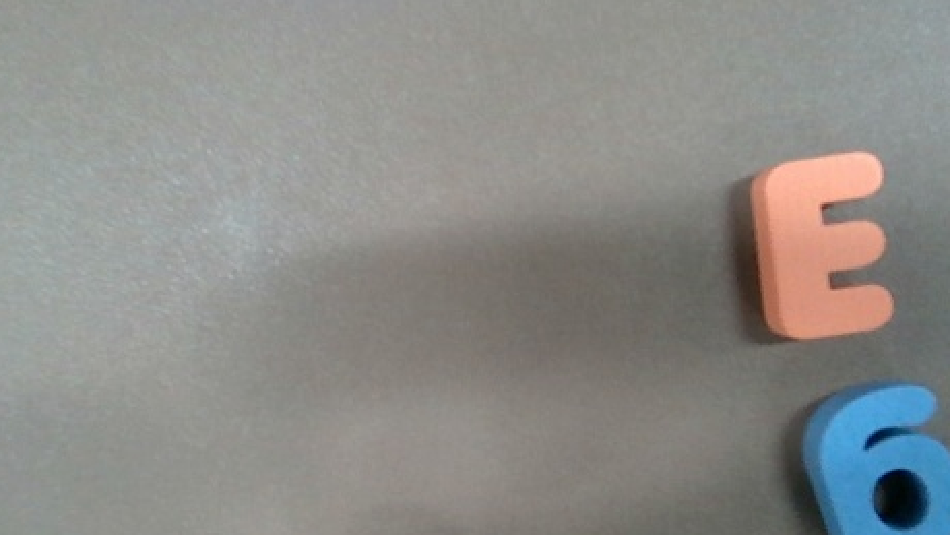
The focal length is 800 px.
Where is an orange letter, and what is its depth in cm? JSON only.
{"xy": [802, 248], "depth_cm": 14.2}
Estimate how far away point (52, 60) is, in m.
0.149
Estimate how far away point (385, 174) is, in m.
0.150
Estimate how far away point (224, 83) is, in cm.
14.8
